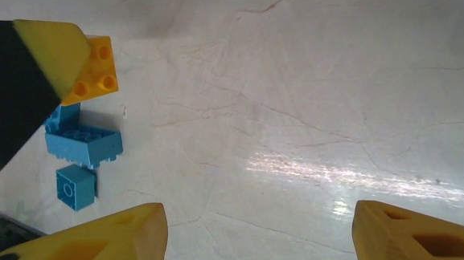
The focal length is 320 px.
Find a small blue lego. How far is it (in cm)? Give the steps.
Location: (75, 181)
Edge pixels: (57, 187), (96, 187)
Span in the image = 96 - 57 = 39 px
Physical span ≈ 3.7 cm
Distance from the camera = focal length · physical span / span in the image = 320 · 3.7 / 39 = 30.4 cm
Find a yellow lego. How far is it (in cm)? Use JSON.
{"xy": [97, 81], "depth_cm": 17.3}
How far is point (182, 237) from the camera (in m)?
0.258
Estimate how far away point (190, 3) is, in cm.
20.7
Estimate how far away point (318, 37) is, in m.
0.169
